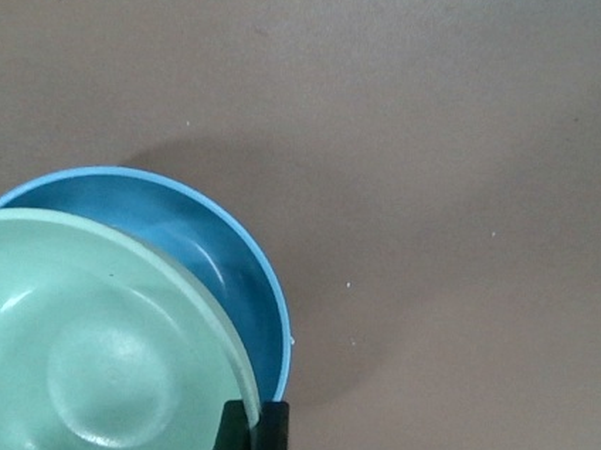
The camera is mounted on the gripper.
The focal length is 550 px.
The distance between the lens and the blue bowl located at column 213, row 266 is 23.3cm.
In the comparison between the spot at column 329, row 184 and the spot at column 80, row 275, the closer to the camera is the spot at column 80, row 275.
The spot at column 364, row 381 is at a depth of 25.7cm.
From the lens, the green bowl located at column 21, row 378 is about 19.2cm away.
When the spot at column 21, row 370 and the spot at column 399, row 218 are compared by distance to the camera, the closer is the spot at column 21, row 370.
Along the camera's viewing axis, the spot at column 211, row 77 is 23.4cm out.
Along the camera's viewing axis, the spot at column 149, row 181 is 21.1cm out.
